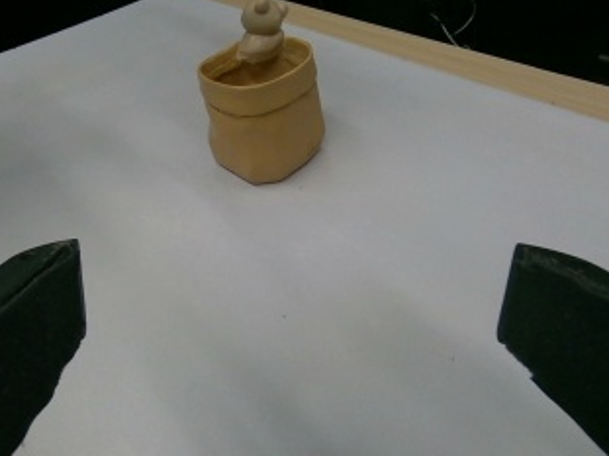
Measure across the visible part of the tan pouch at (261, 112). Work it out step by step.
Real span ≈ 7.4 cm
Endpoints: (210, 121), (318, 103)
Span in the image = sqrt((318 - 210)^2 + (121 - 103)^2) = 109 px
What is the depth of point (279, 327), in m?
0.224
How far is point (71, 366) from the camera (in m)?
0.223
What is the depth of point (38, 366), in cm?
7.2
